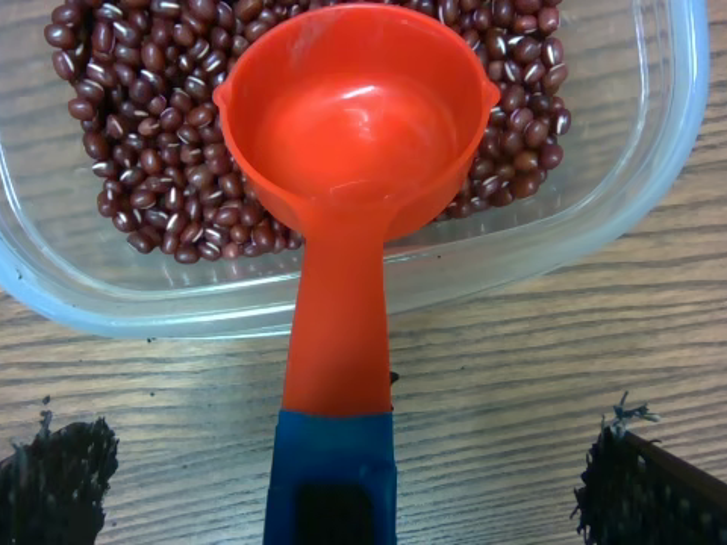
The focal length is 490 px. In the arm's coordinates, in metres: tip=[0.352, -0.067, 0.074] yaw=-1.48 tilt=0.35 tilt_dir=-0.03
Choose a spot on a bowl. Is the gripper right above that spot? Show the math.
Bowl: at (0, 212)
Spot straight below the gripper: (353, 450)
Offset right in the picture ≈ -0.073 m
Offset up in the picture ≈ 0.045 m
Picture right, in the arm's axes = (cos(yaw), sin(yaw)) = (cos(-1.48), sin(-1.48)) = (0.091, -0.996)
Picture up, in the arm's axes = (-sin(yaw), cos(yaw)) = (0.996, 0.091)
Move = offset right × picture right + offset up × picture up = -0.073 × (0.091, -0.996) + 0.045 × (0.996, 0.091) = (0.038, 0.077) m
Goal = tip + move = (0.352, -0.067) + (0.038, 0.077) = (0.390, 0.010) m
Distance to move = √(0.038² + 0.077²) = 0.086 m
Lined up (within 0.02 m)? 0.086 ≥ 0.02, so no
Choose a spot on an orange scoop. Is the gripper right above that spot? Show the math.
Orange scoop: at (356, 96)
Spot straight below the gripper: (353, 450)
Offset right in the picture ≈ 0.001 m
Offset up in the picture ≈ 0.077 m
Picture right, in the arm's axes = (cos(yaw), sin(yaw)) = (cos(-1.48), sin(-1.48)) = (0.091, -0.996)
Picture up, in the arm's axes = (-sin(yaw), cos(yaw)) = (0.996, 0.091)
Move = offset right × picture right + offset up × picture up = 0.001 × (0.091, -0.996) + 0.077 × (0.996, 0.091) = (0.077, 0.006) m
Goal = tip + move = (0.352, -0.067) + (0.077, 0.006) = (0.429, -0.061) m
Distance to move = √(0.077² + 0.006²) = 0.077 m
Lined up (within 0.02 m)? 0.077 ≥ 0.02, so no
